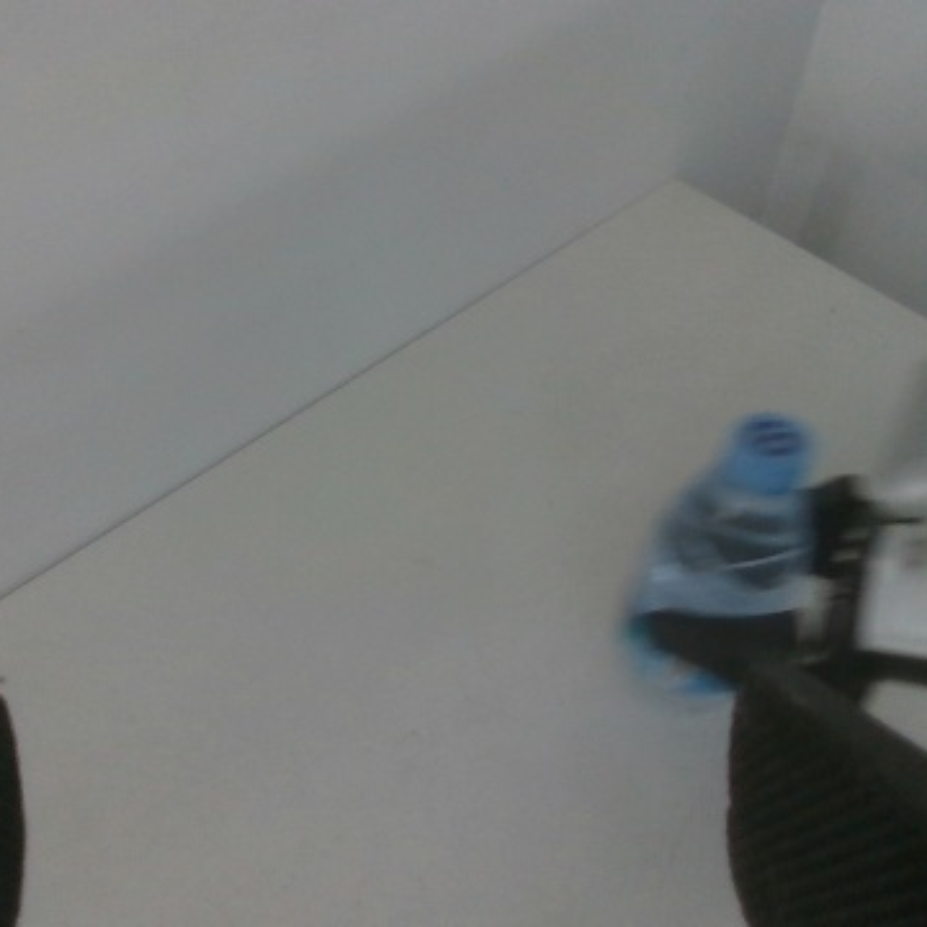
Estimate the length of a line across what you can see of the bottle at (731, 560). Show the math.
Physical size ≈ 12.7 cm
Endpoints: (687, 695), (780, 416)
Size in the image = √((780 - 687)² + (695 - 416)²) = 294 px
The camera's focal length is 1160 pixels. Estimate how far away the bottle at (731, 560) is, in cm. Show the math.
Depth = focal length × physical size / size in the image = 1160 × 12.7 / 294 = 50.1 cm
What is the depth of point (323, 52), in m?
0.576
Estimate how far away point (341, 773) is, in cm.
58.9
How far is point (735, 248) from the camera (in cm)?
81.5
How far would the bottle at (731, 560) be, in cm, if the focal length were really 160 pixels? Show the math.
Depth = focal length × physical size / size in the image = 160 × 12.7 / 294 = 6.9 cm
